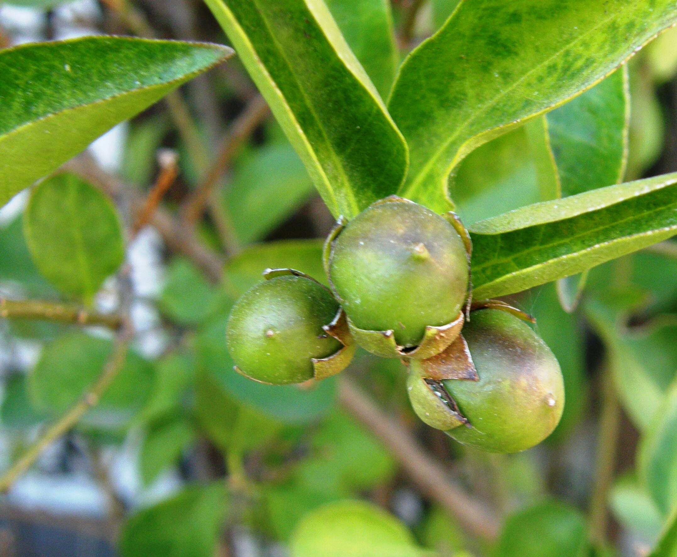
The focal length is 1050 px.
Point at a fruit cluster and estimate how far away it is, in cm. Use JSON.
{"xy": [405, 324], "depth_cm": 11.0}
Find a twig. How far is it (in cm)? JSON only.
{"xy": [604, 458], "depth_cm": 23.1}
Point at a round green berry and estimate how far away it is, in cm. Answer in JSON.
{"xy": [399, 270], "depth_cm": 10.9}
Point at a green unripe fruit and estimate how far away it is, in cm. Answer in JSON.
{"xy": [498, 388], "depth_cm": 11.3}
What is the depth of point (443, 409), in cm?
11.4
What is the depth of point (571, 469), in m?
0.279
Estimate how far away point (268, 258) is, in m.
0.189
